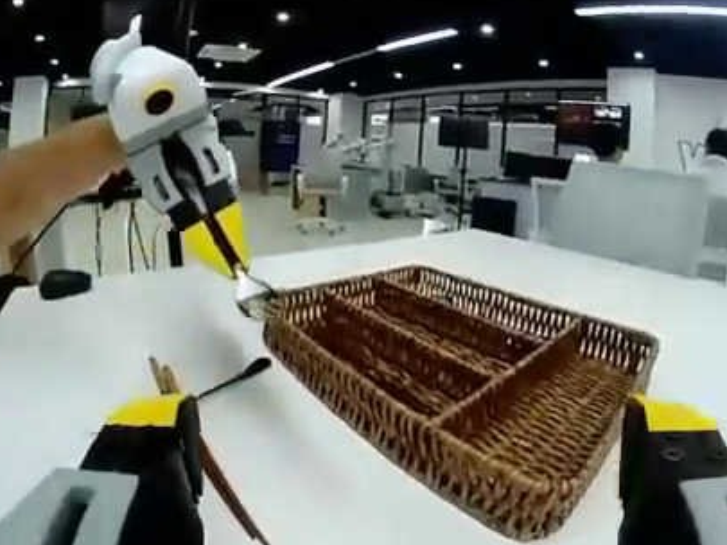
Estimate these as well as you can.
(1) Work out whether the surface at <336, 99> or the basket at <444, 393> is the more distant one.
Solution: the surface at <336, 99>
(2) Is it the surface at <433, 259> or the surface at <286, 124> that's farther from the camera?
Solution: the surface at <286, 124>
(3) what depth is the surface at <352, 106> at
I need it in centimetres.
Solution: about 540 centimeters
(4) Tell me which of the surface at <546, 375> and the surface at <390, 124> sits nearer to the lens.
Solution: the surface at <546, 375>
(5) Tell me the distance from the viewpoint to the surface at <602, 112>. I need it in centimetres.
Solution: about 230 centimeters
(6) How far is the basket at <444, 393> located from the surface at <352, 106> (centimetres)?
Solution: about 573 centimeters
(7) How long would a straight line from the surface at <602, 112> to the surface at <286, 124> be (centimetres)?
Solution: about 433 centimeters
